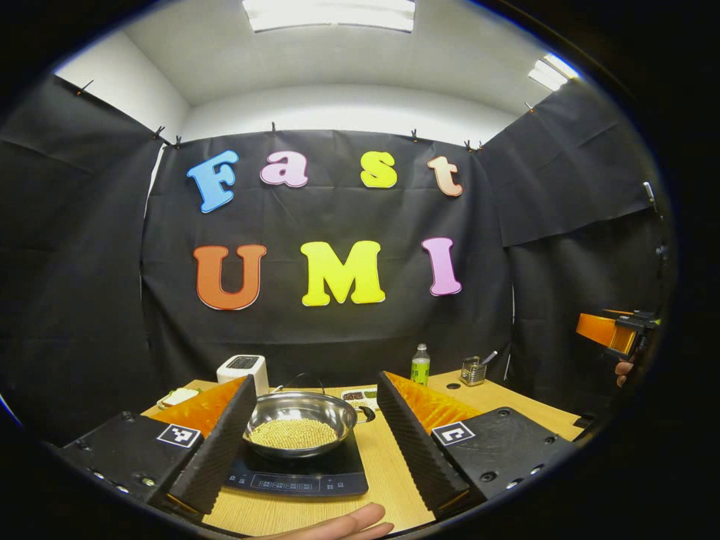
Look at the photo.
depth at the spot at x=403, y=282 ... 99.8 centimetres
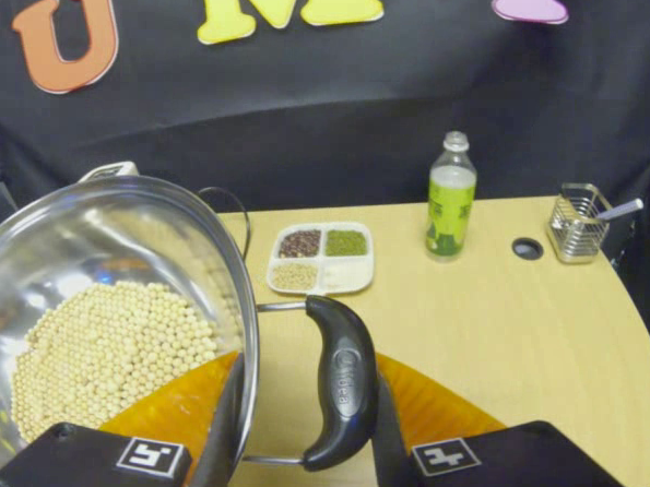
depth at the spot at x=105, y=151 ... 67.4 centimetres
